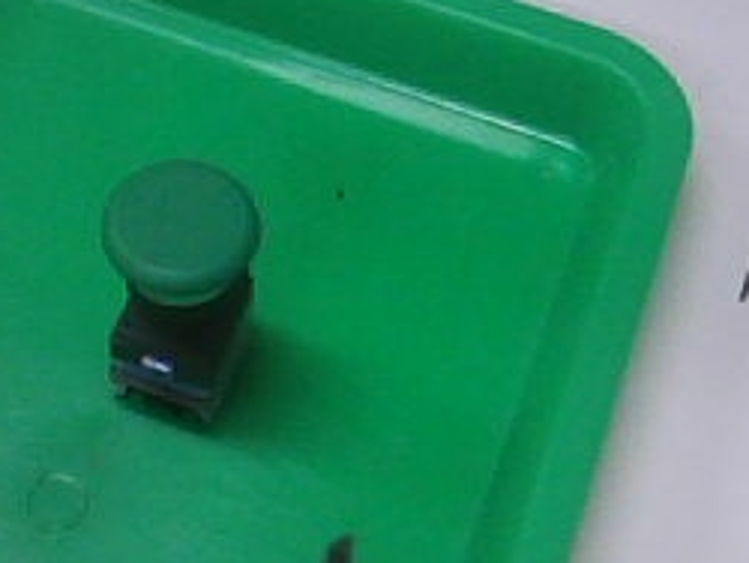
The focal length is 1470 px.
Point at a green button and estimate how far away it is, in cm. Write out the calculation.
Pixel: (181, 223)
Edge pixels: (114, 265), (250, 197)
Span in pixels = sqrt((250 - 114)^2 + (265 - 197)^2) = 152 px
Real span: about 3.7 cm
Depth = focal length * real span / span in pixels = 1470 * 3.7 / 152 = 35.8 cm
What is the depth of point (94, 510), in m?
0.392
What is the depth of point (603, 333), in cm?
39.7
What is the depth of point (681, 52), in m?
0.485
